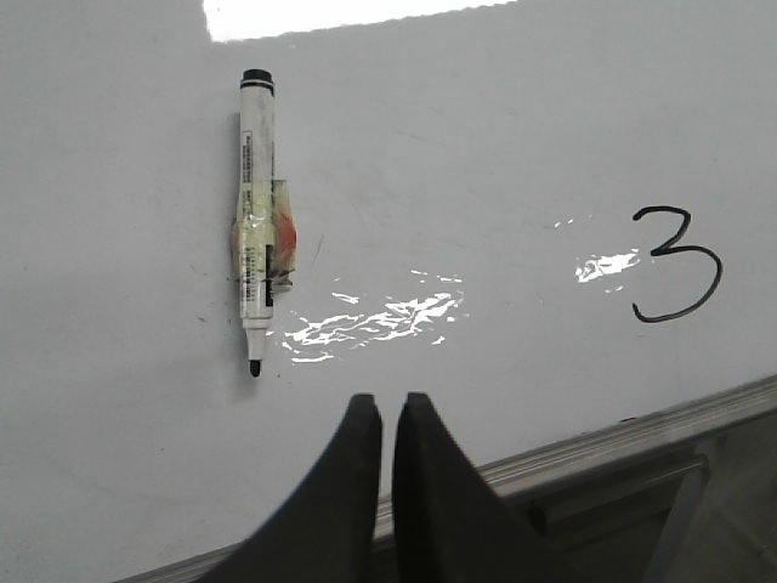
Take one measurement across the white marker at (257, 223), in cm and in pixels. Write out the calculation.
Actual size ≈ 2.7 cm
Endpoints: (233, 224), (292, 222)
Size in the image = √((292 − 233)² + (224 − 222)²) = 59 px
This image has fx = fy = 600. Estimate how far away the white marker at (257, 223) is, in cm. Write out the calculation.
Depth = focal length × actual size ÷ size in the image = 600 × 2.7 ÷ 59 = 27.5 cm
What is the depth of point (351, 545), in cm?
6.6
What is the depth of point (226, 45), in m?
0.29
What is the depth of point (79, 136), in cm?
27.4
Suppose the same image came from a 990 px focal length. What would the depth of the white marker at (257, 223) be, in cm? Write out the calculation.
Depth = focal length × actual size ÷ size in the image = 990 × 2.7 ÷ 59 = 45.3 cm
